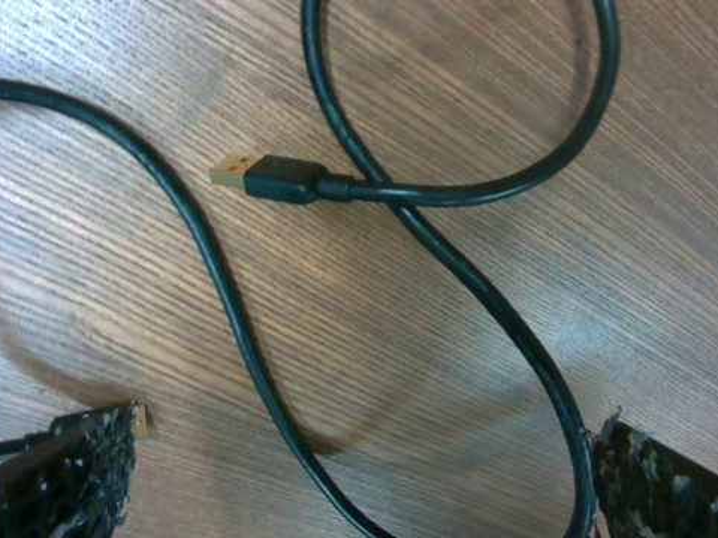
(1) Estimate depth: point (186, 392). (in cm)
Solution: Maybe 17.1 cm.
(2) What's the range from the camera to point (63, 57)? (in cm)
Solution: 13.5 cm.
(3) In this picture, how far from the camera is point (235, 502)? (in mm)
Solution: About 189 mm from the camera.
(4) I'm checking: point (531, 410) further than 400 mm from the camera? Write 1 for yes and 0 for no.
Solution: 0
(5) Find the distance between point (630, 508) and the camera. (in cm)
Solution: I'd estimate 8.4 cm.
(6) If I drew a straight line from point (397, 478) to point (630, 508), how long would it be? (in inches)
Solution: Somewhere around 5.2 in.
